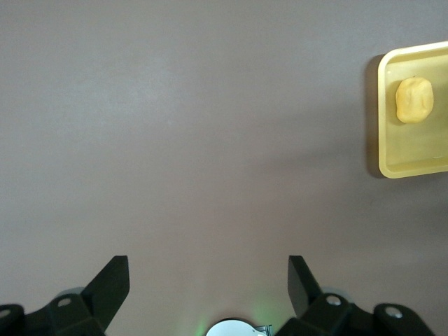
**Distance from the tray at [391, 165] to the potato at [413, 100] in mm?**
142 millimeters

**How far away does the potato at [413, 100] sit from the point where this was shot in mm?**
530 millimeters

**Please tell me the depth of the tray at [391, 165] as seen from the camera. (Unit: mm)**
594 millimeters

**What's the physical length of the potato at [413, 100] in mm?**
90 millimeters

